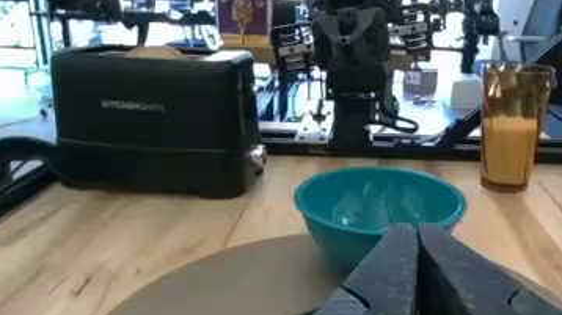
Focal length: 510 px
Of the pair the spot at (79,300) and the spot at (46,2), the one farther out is the spot at (46,2).
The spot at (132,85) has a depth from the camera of 60 cm.
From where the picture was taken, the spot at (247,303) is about 42 cm away.
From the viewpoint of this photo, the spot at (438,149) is 75 cm away.
